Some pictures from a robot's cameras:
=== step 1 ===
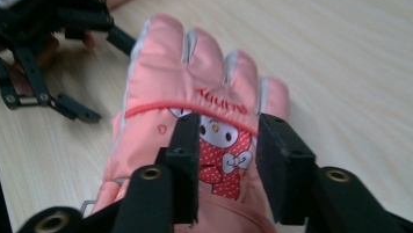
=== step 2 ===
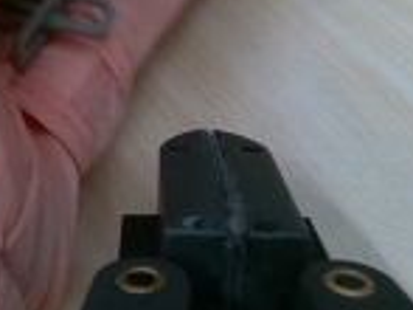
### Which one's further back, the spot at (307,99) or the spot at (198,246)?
the spot at (307,99)

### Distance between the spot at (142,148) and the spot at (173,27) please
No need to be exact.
3 centimeters

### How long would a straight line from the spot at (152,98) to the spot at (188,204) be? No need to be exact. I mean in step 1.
8 centimeters

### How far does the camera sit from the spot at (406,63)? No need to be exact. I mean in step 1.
22 centimeters

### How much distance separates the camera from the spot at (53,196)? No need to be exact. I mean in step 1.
21 centimeters

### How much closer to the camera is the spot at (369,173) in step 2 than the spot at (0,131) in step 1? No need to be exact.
14 centimeters

